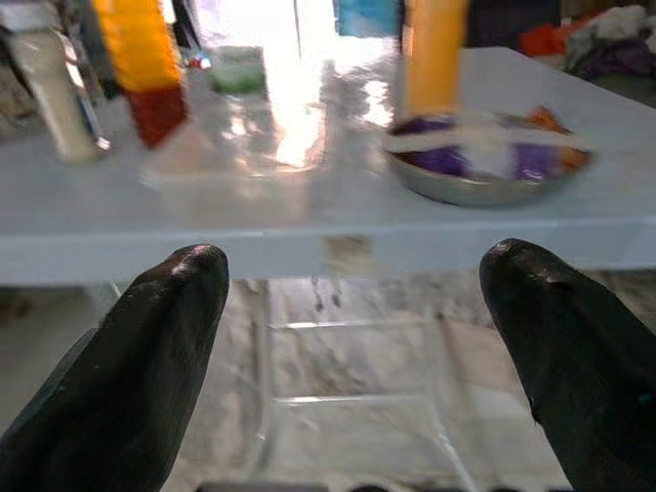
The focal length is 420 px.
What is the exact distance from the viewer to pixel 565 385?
2.72 inches

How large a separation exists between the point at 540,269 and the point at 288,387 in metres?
1.01

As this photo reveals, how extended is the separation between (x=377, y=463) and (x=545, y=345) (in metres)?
0.91

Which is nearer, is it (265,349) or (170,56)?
(170,56)

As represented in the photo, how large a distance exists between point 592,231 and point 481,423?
78.7 cm

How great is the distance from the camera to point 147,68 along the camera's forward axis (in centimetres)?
42.2

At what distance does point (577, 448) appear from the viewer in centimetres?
6.7

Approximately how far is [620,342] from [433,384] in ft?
3.41

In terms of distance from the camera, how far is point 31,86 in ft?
1.26

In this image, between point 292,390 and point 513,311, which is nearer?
point 513,311

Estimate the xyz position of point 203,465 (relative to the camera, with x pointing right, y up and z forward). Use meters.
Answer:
(-0.266, -0.463, 0.864)

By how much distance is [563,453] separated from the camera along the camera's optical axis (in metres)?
0.07

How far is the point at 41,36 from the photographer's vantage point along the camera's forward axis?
1.205 feet

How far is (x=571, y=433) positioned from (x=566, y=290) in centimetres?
2.3

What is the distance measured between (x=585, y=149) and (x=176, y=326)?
33.0 cm

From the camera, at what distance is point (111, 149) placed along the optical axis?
0.46 m

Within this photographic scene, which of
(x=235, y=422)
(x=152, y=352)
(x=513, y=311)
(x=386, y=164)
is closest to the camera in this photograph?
(x=152, y=352)

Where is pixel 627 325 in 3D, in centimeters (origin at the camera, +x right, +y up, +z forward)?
(4.6, -1.3, 6.4)

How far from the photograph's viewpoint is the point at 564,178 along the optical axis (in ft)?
1.00

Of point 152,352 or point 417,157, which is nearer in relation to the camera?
point 152,352

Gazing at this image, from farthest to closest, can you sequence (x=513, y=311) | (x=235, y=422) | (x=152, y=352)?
1. (x=235, y=422)
2. (x=513, y=311)
3. (x=152, y=352)

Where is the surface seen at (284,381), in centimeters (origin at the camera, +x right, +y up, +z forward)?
(-11.6, -34.3, 103.4)

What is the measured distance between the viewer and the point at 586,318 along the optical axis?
66mm
